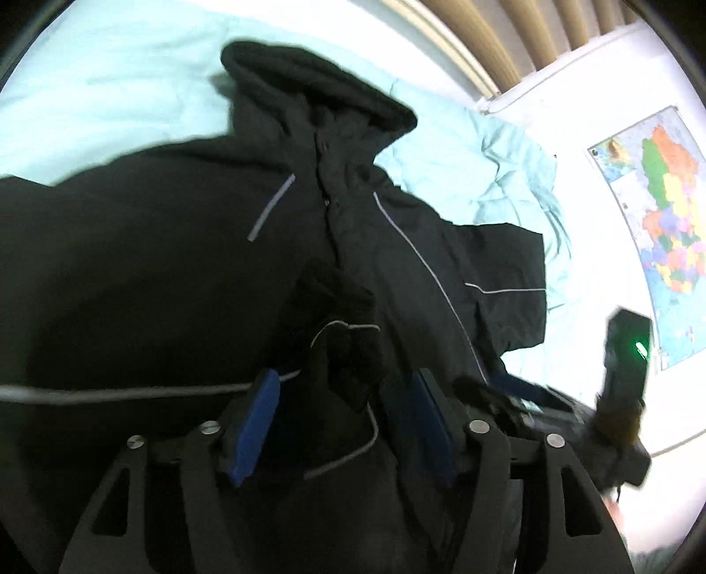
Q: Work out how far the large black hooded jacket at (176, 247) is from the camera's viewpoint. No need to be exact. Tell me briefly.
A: The depth of the large black hooded jacket at (176, 247) is 0.14 metres.
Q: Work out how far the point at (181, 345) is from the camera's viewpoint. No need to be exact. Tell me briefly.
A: The depth of the point at (181, 345) is 0.13 metres.
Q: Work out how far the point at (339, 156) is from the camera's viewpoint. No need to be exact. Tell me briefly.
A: The depth of the point at (339, 156) is 0.29 metres.
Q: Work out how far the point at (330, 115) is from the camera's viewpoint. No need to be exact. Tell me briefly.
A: The depth of the point at (330, 115) is 0.30 metres.
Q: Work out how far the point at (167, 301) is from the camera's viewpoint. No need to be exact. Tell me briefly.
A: The depth of the point at (167, 301) is 0.13 metres.
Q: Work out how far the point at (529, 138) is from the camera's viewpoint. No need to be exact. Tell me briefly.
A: The depth of the point at (529, 138) is 0.67 metres.
